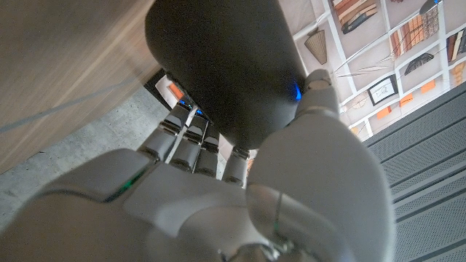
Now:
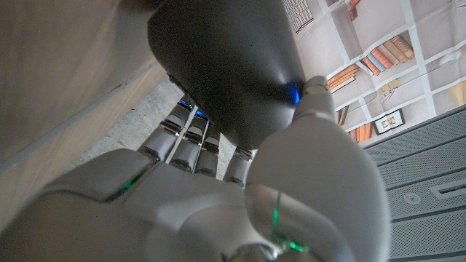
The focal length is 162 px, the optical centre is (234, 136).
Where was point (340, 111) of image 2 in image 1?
hidden
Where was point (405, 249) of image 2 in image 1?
out of view
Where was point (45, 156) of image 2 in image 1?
out of view
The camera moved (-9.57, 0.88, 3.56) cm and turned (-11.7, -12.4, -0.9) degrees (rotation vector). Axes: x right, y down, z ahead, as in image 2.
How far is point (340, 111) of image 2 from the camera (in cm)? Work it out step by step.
Match in image 1: hidden, so can't triangulate
Depth by eye ≈ 74.8 cm
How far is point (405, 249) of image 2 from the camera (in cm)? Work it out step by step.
Match in image 1: out of view, so can't triangulate
Depth by eye ≈ 103.6 cm
